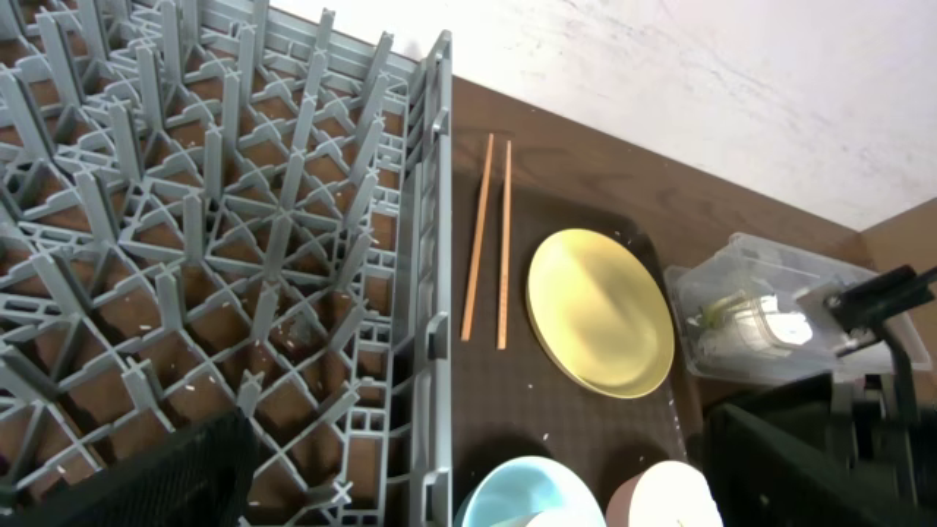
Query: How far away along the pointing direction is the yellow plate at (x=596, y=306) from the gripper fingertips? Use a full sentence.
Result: In the gripper's forward direction, the gap from the tips to the yellow plate at (x=596, y=306) measures 36.5 cm.
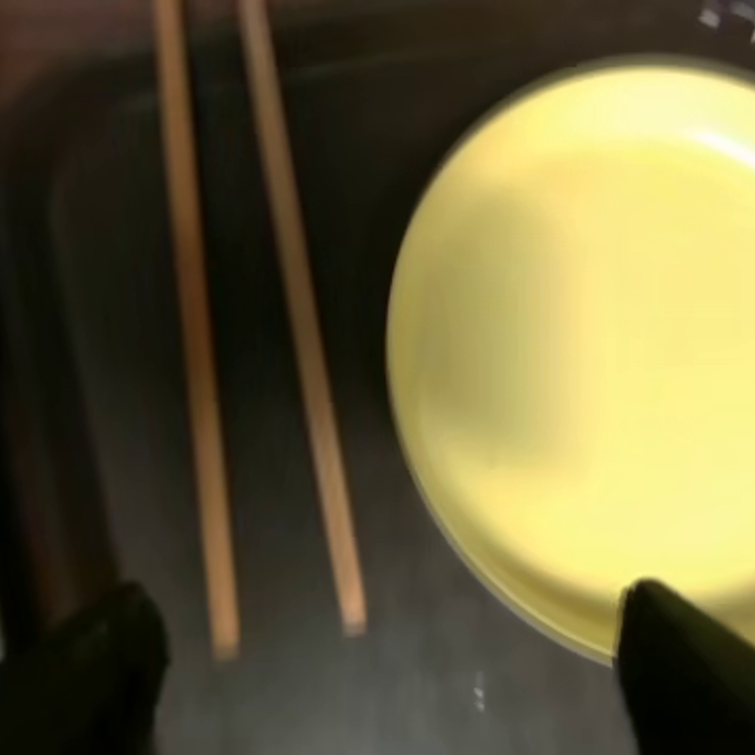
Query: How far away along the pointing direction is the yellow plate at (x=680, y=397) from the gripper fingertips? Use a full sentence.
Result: In the gripper's forward direction, the gap from the tips to the yellow plate at (x=680, y=397) measures 12.4 cm.
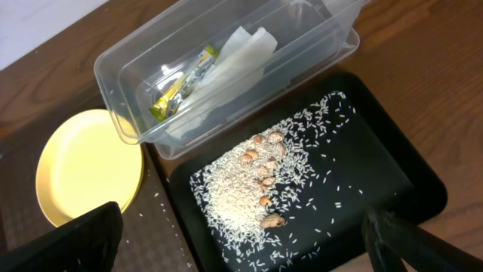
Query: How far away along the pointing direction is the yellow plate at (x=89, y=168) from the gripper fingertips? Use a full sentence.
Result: In the gripper's forward direction, the gap from the tips to the yellow plate at (x=89, y=168) measures 25.4 cm.
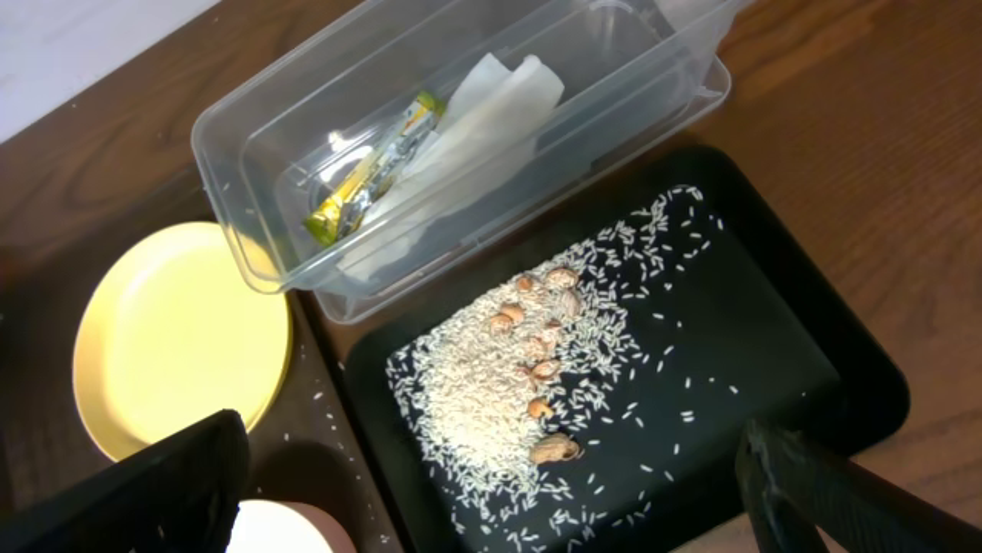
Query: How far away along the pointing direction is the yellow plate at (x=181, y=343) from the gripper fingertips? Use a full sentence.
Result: In the gripper's forward direction, the gap from the tips to the yellow plate at (x=181, y=343) measures 25.4 cm.
